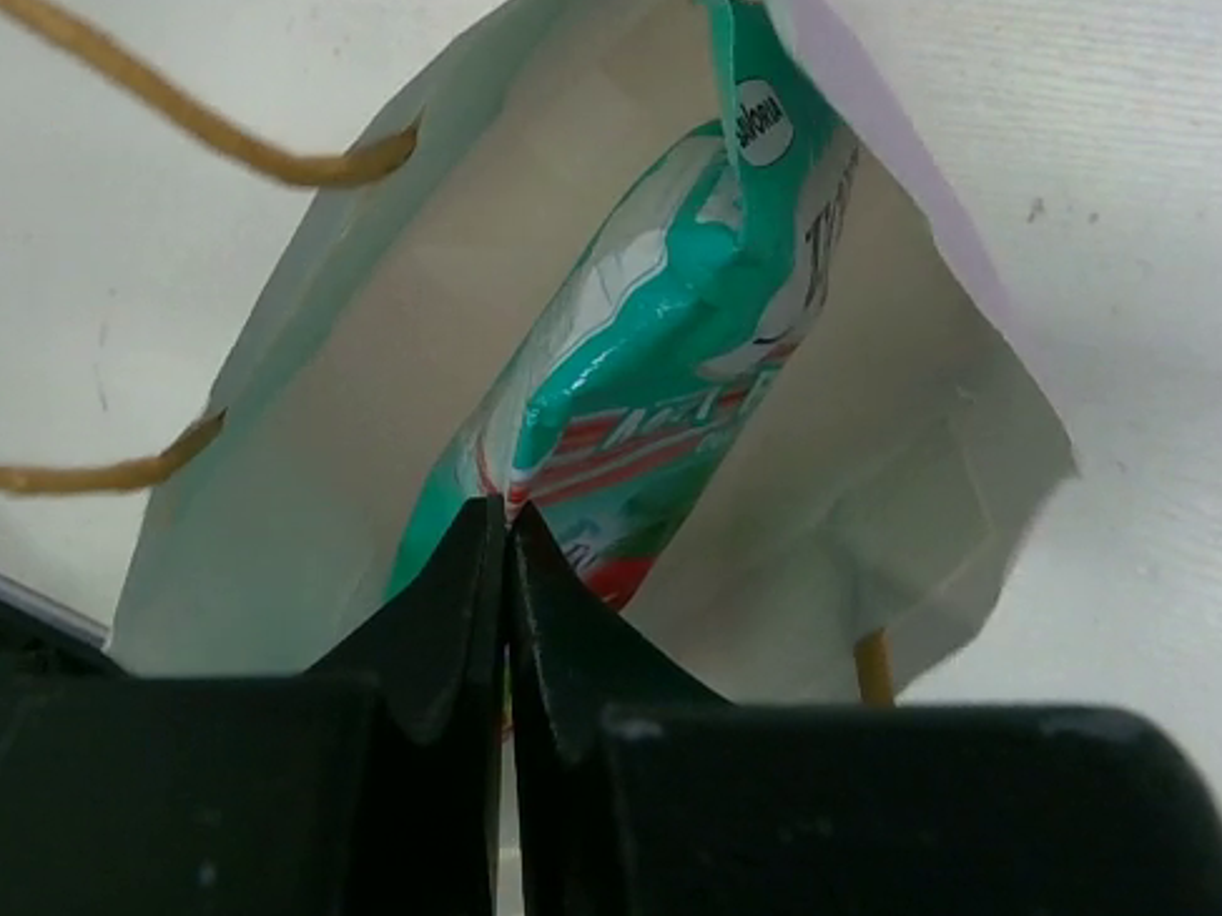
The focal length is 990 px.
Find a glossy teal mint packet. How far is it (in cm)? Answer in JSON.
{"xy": [668, 335], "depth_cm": 12.7}
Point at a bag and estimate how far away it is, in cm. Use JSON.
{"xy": [869, 498], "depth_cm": 31.4}
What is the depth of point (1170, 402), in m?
0.274
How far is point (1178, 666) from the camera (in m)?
0.282
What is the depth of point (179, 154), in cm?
43.1
